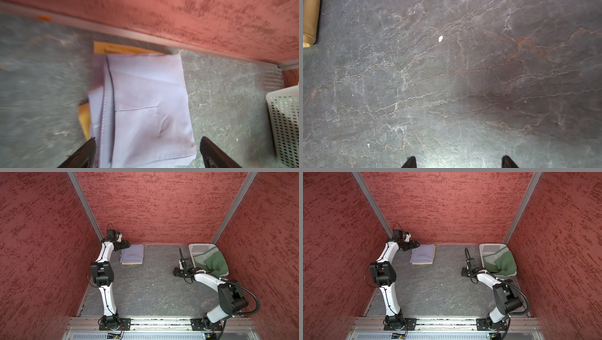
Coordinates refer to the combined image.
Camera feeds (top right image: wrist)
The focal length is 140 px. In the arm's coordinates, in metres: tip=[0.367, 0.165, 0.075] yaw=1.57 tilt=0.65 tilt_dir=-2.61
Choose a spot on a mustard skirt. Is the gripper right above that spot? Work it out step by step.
Mustard skirt: at (307, 14)
Spot straight below the gripper: (475, 140)
Gap right in the image ≈ -0.291 m
Gap up in the image ≈ 0.184 m
Image right, in the arm's axes = (cos(yaw), sin(yaw)) = (cos(1.57), sin(1.57)) = (0.001, 1.000)
Image up, in the arm's axes = (-sin(yaw), cos(yaw)) = (-1.000, 0.001)
Move = gap right * image right + gap up * image up = -0.291 * (0.001, 1.000) + 0.184 * (-1.000, 0.001) = (-0.184, -0.291) m
Goal = tip + move = (0.367, 0.165) + (-0.184, -0.291) = (0.183, -0.126) m
Length of the move = sqrt((-0.184)^2 + (-0.291)^2) = 0.344 m
Lined up (within 0.02 m)? 0.344 >= 0.02, so no
